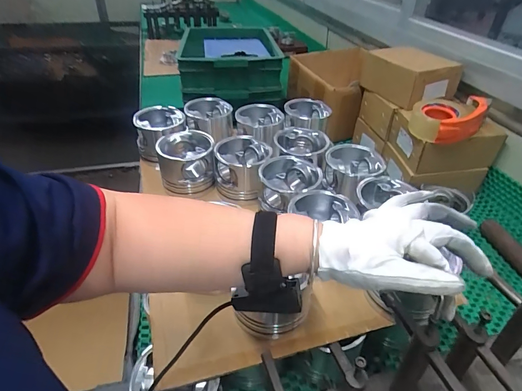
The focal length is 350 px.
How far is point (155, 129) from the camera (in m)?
0.74
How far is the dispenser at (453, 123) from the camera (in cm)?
76.8
